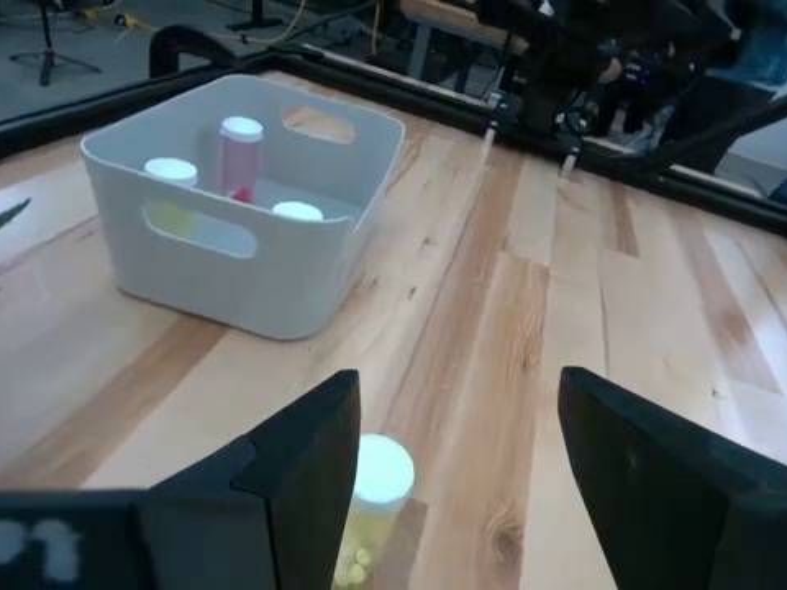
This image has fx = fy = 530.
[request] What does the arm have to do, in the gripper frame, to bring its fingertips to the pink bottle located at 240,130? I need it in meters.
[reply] Go 0.133 m to the left, 0.042 m up and 0.284 m forward.
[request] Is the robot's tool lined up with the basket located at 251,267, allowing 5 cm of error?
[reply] No
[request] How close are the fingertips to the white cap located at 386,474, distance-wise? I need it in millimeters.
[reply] Distance is 83 mm.
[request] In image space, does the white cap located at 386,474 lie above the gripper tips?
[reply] No.
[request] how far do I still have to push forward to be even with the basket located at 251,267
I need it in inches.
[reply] Still 6.4 in.
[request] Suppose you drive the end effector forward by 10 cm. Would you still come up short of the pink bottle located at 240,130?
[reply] Yes
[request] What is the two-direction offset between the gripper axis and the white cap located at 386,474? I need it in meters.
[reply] To line the gripper up with the white cap located at 386,474 in its own frame, it should move 0.021 m to the left and 0.061 m down.
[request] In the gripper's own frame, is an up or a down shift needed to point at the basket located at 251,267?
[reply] In the gripper's frame, pointing straight at the basket located at 251,267 requires the gripper to move down.
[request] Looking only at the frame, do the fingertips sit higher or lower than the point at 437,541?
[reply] In the frame, the fingertips appear higher than the point at 437,541.
